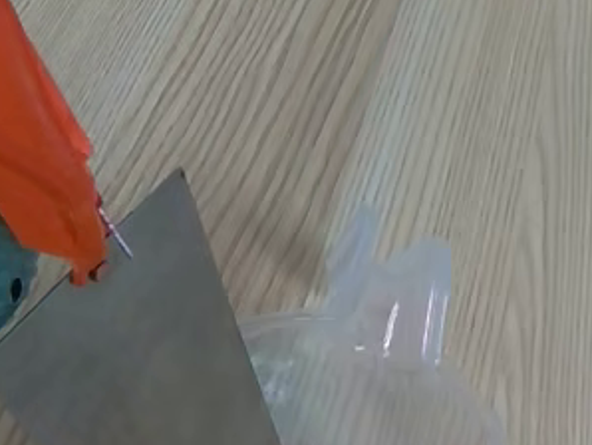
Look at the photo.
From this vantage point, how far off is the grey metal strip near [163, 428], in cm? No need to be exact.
15

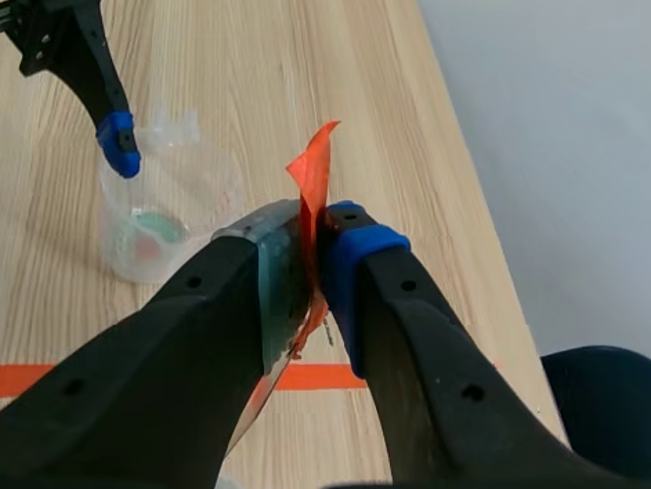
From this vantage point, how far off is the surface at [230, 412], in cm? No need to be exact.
10

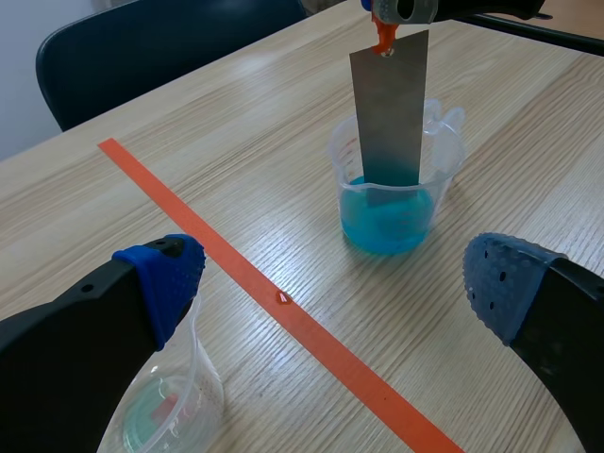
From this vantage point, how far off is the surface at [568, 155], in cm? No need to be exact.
37

